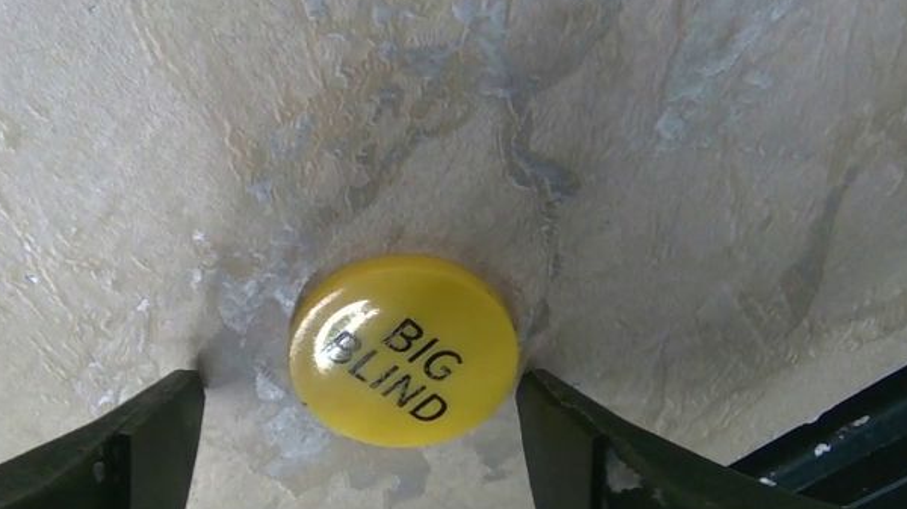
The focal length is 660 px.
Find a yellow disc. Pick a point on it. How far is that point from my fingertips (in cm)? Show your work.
Where the fingertips would meet: at (360, 384), depth ≈ 15.0 cm
Yellow disc: at (401, 343), depth ≈ 14.0 cm
Ahead = object depth - fingertip depth = 14.0 - 15.0 = -1.0 cm
Right of the fingertips ≈ 0.9 cm
Down from the fingertips ≈ -1.0 cm
Distance = √(ahead² + right² + down²) = √((-1.0)² + 0.9² + (-1.0)²) = 1.7 cm
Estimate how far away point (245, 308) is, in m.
0.142
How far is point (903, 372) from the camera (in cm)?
14.6
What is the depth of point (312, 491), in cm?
17.6
